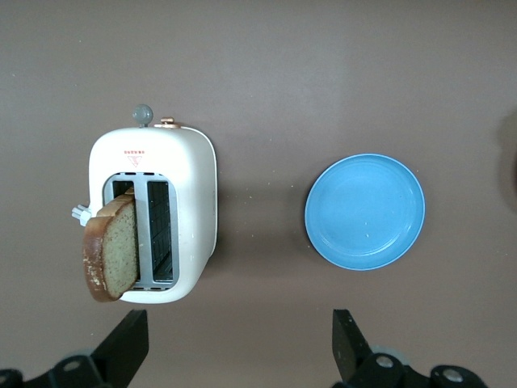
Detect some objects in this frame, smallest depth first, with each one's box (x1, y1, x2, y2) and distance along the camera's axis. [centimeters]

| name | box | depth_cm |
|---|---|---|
| bread slice | [83, 189, 138, 302] | 32.5 |
| white toaster | [73, 105, 217, 303] | 36.3 |
| blue plate | [305, 154, 425, 271] | 53.2 |

